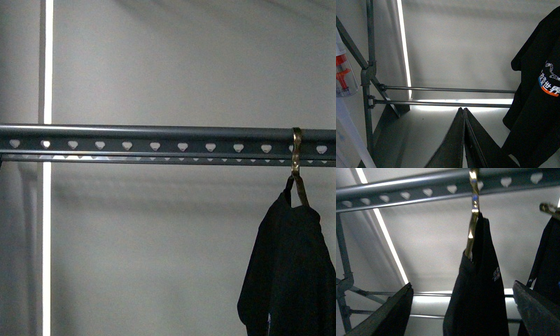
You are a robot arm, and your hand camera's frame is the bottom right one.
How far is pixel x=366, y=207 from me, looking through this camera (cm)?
34.7cm, roughly.
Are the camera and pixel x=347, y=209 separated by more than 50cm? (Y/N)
N.
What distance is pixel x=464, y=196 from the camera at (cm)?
The depth is 30.3cm.
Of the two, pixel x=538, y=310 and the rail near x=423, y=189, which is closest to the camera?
Pixel x=538, y=310 is closer.
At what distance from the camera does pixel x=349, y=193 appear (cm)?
Roughly 31.3cm from the viewpoint.
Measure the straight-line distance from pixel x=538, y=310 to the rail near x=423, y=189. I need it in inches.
Straight line: 11.8in.
